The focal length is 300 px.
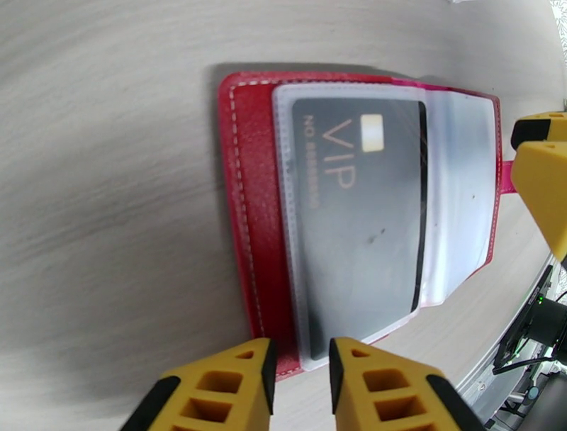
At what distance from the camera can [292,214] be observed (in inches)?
3.19

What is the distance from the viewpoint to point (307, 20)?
0.079 meters

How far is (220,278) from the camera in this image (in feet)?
0.269

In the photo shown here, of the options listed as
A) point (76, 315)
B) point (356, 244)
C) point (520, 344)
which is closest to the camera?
point (76, 315)

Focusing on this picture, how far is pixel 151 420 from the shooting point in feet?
0.142

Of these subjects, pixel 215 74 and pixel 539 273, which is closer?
pixel 215 74

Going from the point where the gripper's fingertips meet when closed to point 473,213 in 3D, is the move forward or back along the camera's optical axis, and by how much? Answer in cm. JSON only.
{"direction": "forward", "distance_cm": 3.6}

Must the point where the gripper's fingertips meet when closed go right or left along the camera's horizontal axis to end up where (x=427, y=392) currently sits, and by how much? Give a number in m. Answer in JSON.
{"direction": "right", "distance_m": 0.029}

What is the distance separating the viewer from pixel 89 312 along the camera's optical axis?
64mm

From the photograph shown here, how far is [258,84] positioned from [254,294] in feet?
0.192

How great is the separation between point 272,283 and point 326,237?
0.021 m

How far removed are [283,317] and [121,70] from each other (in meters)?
0.085

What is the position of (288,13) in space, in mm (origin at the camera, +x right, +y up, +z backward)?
(-1, 61, -76)

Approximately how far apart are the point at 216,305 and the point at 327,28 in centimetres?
9.4

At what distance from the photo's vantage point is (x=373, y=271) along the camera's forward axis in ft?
0.327

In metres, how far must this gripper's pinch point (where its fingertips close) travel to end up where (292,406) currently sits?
0.039

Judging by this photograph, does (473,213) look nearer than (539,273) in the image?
Yes

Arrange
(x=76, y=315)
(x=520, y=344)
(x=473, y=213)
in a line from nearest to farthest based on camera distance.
(x=76, y=315) < (x=473, y=213) < (x=520, y=344)

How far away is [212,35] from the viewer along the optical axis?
67 mm

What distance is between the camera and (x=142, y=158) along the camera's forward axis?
66 millimetres

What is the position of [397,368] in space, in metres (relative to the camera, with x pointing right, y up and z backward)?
(0.028, -0.041, -0.066)

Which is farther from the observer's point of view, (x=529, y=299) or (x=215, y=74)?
(x=529, y=299)

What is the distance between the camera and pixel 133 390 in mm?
73

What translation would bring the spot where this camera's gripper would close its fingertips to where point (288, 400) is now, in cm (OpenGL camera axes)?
(-0.4, -3.0, -1.5)

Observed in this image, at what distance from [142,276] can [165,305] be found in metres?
0.011

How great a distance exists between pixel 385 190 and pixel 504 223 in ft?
0.502

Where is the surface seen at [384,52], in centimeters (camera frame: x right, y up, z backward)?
(3.4, 6.0, -9.6)
